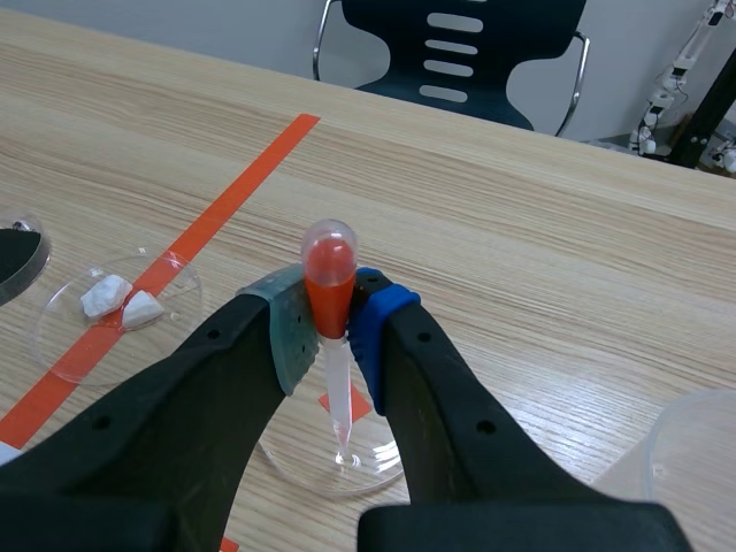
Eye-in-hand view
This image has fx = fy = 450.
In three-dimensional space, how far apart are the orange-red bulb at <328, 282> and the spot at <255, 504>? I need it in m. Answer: 0.145 meters
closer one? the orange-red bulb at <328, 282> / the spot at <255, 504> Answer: the orange-red bulb at <328, 282>
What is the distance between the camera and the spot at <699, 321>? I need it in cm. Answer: 27.1 centimeters
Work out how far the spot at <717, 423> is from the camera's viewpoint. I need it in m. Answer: 0.143 meters
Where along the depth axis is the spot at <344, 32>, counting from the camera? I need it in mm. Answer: 964 millimeters
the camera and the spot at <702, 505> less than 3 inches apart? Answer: no
